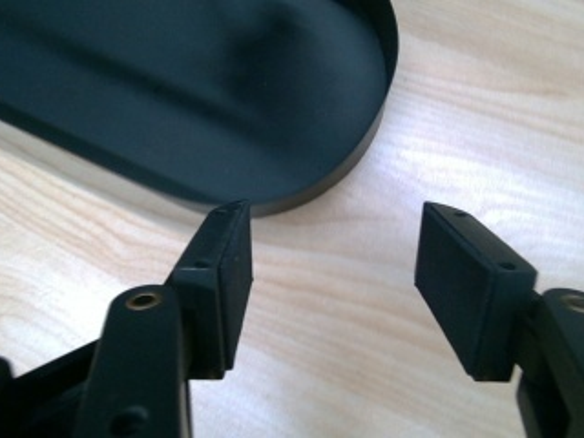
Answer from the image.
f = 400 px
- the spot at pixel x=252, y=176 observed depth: 20.5 cm.
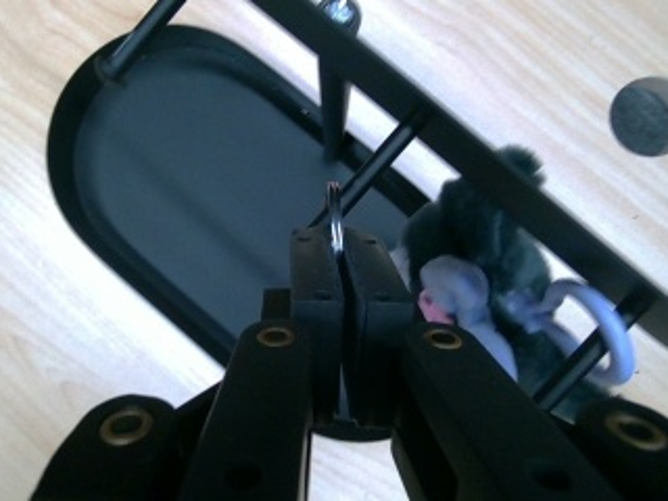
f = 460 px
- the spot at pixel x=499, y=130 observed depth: 30.1 cm.
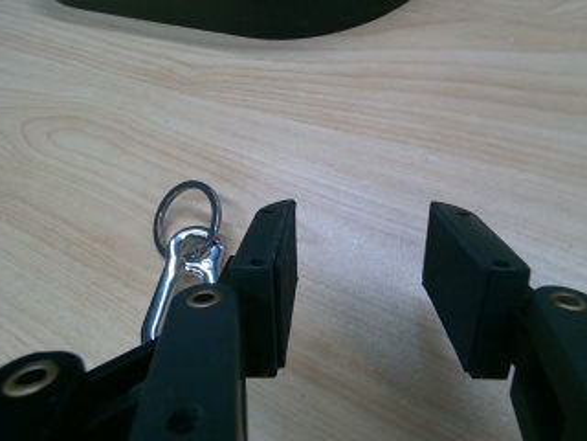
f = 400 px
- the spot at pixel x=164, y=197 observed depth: 16.0 cm.
